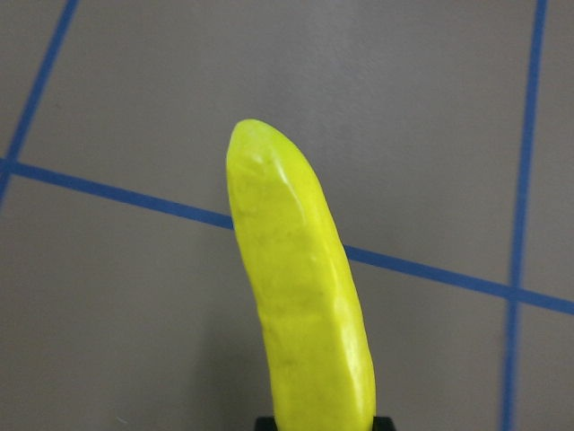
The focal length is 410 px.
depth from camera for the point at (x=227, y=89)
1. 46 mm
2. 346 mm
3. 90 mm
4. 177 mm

2

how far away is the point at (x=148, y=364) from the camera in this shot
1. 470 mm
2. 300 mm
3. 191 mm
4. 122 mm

2

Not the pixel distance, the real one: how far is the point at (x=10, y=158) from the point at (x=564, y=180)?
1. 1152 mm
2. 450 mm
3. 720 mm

2

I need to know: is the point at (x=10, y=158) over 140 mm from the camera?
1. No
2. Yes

2

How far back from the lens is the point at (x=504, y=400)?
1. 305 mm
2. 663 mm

1

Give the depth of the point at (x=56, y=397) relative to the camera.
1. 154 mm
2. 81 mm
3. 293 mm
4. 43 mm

3

